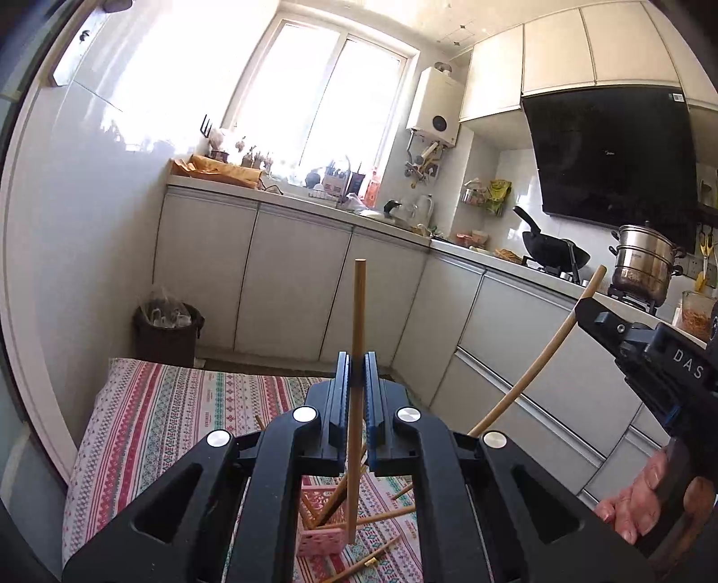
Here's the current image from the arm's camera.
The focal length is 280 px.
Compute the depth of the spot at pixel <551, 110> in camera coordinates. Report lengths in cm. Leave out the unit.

84.8

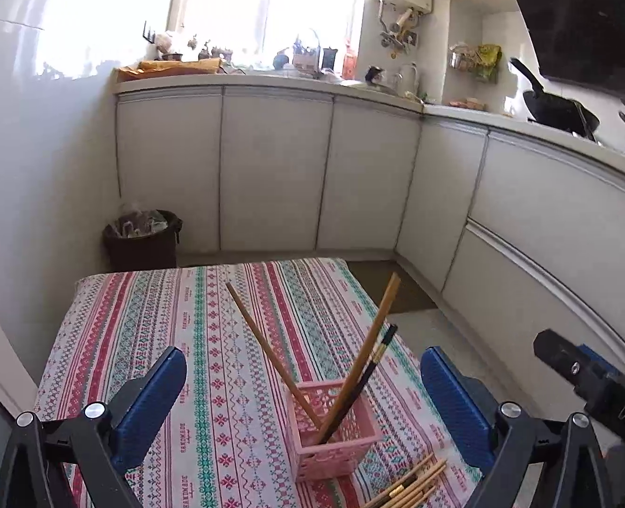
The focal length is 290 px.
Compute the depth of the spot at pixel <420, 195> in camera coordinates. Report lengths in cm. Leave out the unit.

116.8

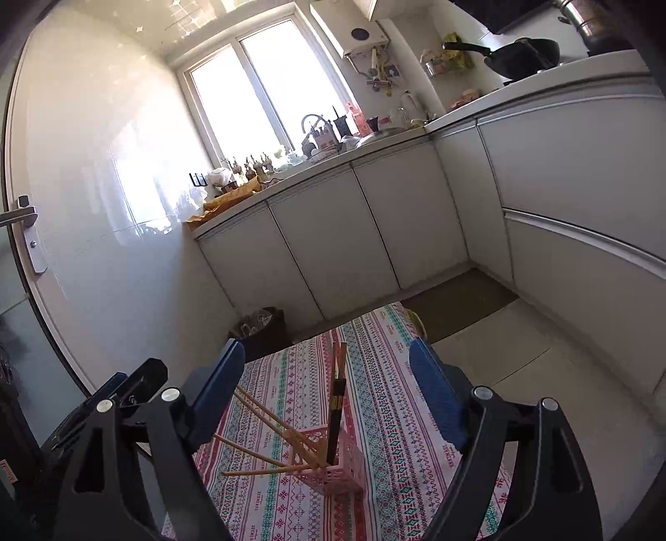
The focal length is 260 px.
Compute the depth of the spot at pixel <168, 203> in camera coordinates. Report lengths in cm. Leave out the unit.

99.1

